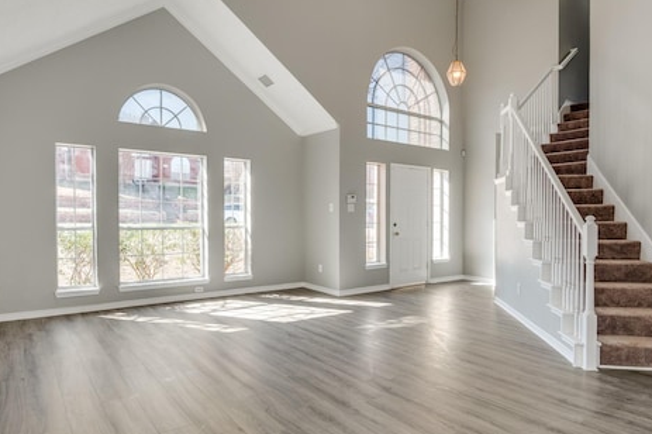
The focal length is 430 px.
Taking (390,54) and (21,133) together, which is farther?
(390,54)

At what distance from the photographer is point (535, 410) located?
9.26ft

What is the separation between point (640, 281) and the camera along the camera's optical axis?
436cm

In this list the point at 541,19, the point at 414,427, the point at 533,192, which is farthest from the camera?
the point at 541,19

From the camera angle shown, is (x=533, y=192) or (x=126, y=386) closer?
(x=126, y=386)

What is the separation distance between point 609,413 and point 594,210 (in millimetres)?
2899

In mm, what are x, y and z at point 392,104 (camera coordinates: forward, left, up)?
(7830, -1179, 2008)

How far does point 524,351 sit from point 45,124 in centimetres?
590

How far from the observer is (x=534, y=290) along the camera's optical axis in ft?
15.9

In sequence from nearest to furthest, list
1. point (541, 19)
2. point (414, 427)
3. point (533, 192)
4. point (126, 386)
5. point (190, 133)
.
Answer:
point (414, 427) → point (126, 386) → point (533, 192) → point (190, 133) → point (541, 19)

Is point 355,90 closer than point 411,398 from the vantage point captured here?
No

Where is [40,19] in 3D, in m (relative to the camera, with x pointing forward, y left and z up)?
(3.98, 2.68, 1.85)

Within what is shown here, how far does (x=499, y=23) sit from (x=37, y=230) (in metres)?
8.26

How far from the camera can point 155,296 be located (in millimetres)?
5990

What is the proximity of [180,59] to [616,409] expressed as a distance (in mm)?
6280

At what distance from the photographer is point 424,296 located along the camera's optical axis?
267 inches

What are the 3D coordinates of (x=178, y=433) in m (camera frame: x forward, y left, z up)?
(2.48, 0.87, -1.27)

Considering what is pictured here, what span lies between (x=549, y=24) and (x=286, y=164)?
5.01 m

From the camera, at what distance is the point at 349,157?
6.90 m

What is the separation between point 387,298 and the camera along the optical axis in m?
6.66

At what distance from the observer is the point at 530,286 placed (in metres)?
4.96

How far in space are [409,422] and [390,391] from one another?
18.9 inches

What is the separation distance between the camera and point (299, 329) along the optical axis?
4785 millimetres
